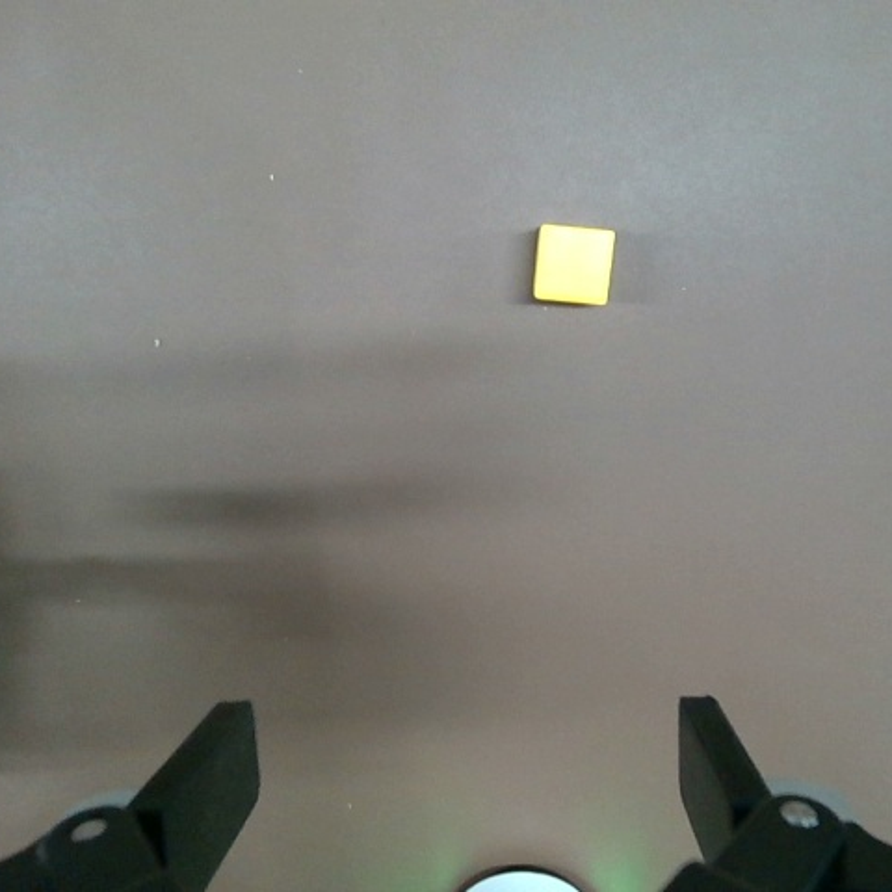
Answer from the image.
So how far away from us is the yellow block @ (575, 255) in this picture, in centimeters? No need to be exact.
~50 cm

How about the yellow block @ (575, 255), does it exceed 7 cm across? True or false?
false

